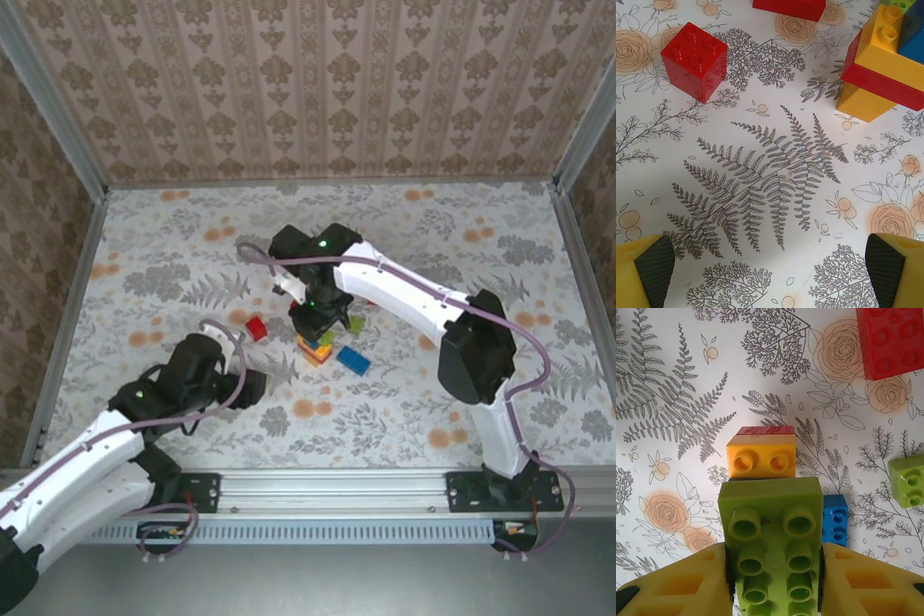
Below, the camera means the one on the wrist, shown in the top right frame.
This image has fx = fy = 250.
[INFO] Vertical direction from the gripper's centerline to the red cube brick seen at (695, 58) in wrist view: Up
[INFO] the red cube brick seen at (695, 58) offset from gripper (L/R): 4.8 centimetres left
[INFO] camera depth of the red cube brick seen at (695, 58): 16.2 centimetres
